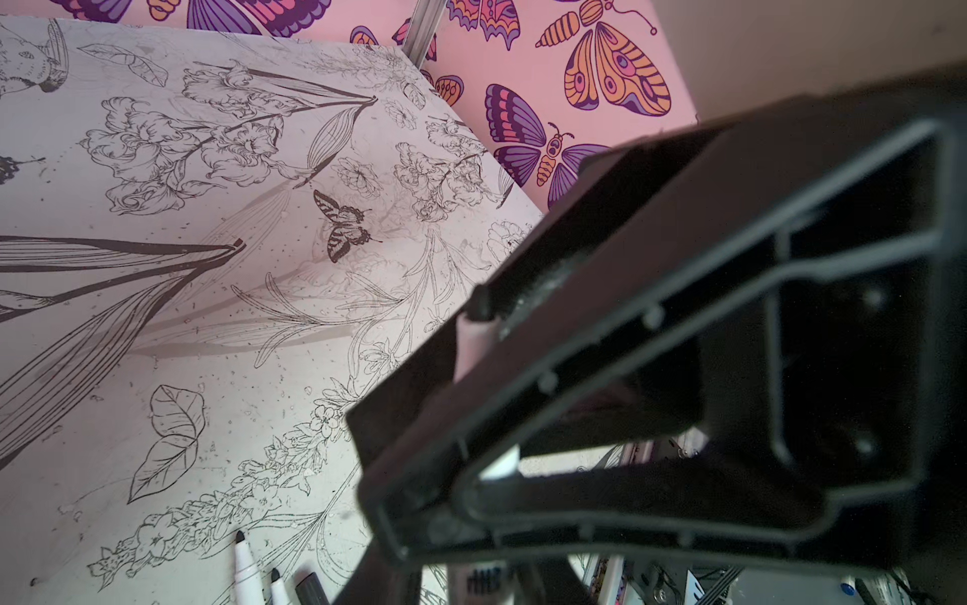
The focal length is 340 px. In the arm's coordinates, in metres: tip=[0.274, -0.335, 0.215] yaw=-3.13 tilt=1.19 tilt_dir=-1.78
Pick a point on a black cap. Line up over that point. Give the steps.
Black cap: pixel (310, 587)
Going straight down, the gripper lands at: (318, 547)
Offset right in the image: about -0.001 m
Offset up in the image: about -0.020 m
Image right, in the arm's axes = (cos(yaw), sin(yaw)) = (cos(-3.13), sin(-3.13)) = (-1.000, -0.012)
Image up, in the arm's axes = (-sin(yaw), cos(yaw)) = (0.012, -1.000)
Move = offset right * image right + offset up * image up = -0.001 * (-1.000, -0.012) + (-0.020) * (0.012, -1.000) = (0.001, 0.020) m
Target = tip + move = (0.274, -0.335) + (0.001, 0.020) = (0.275, -0.315) m
Length of the move = sqrt(0.001^2 + 0.020^2) = 0.02002 m
Already lined up (within 0.02 m)? 0.02002 >= 0.02, so no
